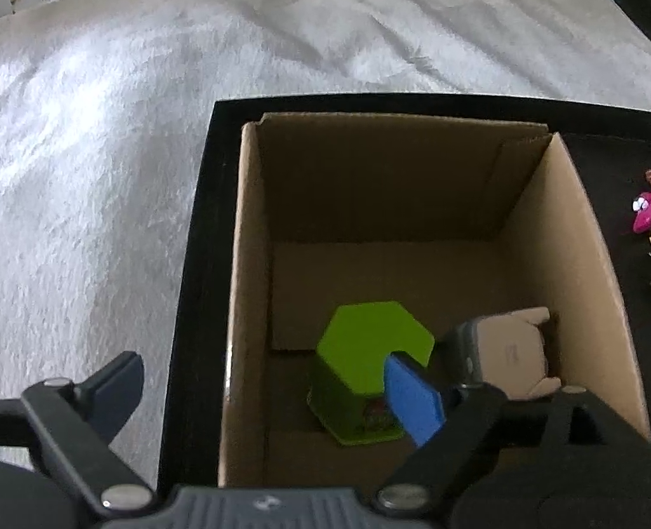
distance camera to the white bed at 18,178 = 331mm
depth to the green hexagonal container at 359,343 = 197mm
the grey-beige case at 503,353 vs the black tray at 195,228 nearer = the grey-beige case
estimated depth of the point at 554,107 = 324mm
